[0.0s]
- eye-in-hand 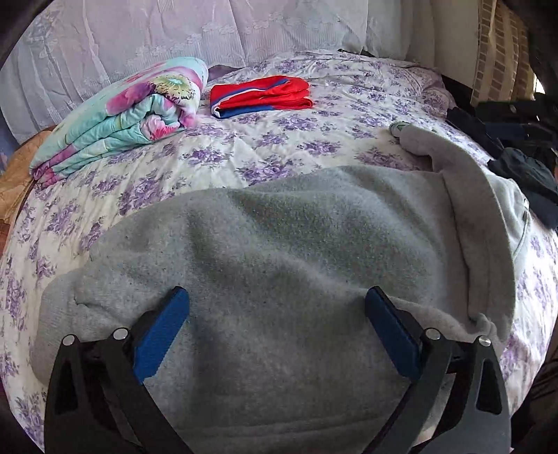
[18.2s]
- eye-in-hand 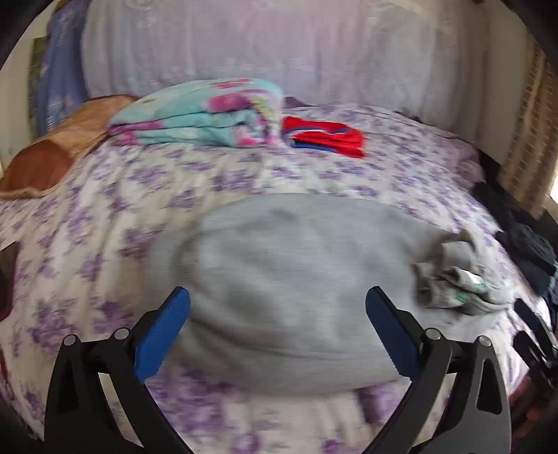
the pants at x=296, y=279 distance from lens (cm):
17.1
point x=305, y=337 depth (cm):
12.4
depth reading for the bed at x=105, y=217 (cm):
22.4
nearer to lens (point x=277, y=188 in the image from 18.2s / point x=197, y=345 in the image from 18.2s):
point x=197, y=345 in the image from 18.2s
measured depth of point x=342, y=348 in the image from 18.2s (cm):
12.2
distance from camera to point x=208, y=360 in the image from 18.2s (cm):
11.1
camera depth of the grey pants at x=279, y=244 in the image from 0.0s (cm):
13.0
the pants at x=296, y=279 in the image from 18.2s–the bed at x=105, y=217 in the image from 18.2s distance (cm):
26.3
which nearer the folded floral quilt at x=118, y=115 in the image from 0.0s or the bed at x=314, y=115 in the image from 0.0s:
folded floral quilt
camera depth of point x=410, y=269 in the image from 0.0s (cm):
12.2
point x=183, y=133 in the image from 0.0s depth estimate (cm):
30.3
